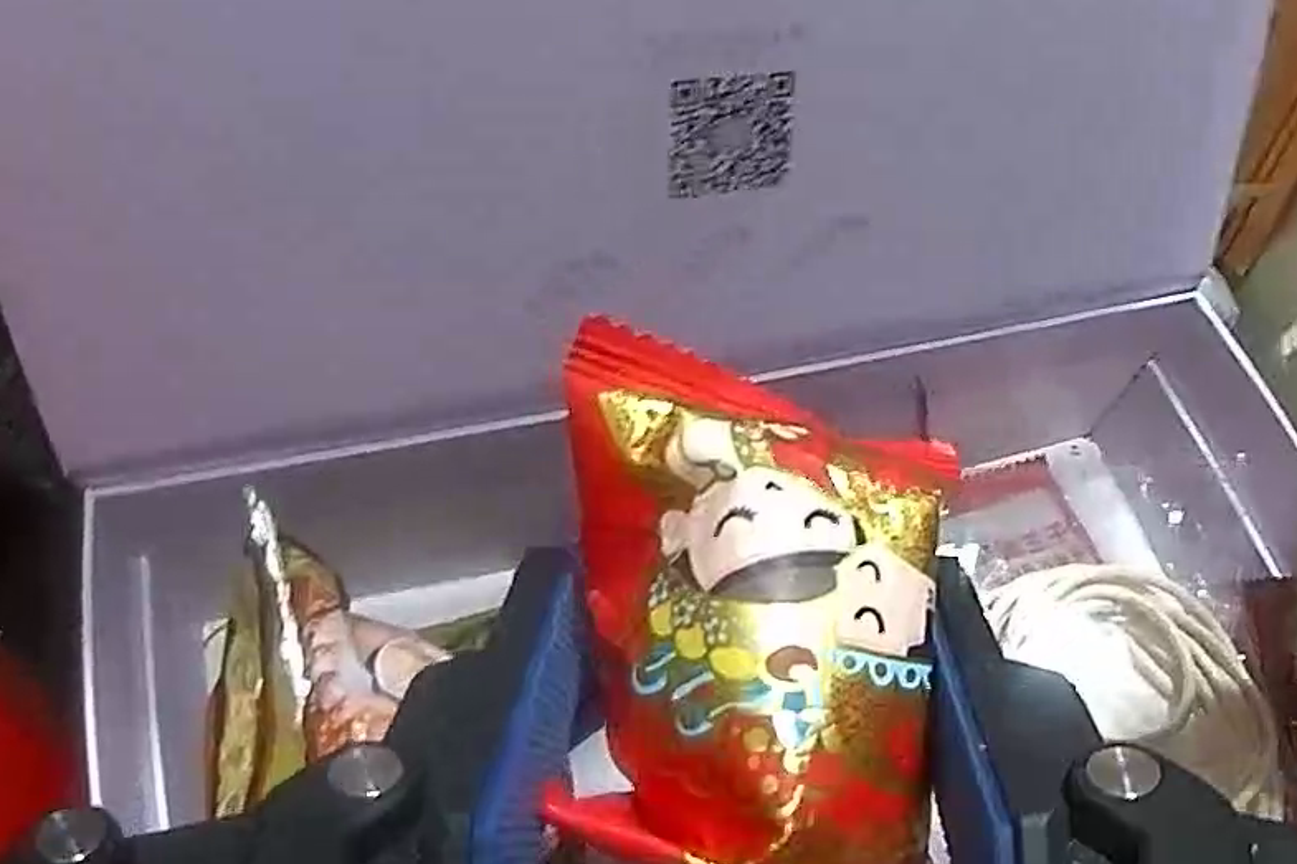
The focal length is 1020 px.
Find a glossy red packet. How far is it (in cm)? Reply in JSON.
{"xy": [764, 655], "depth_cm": 9.3}
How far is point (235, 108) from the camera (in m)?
0.119
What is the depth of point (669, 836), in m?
0.089
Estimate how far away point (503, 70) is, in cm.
13.0
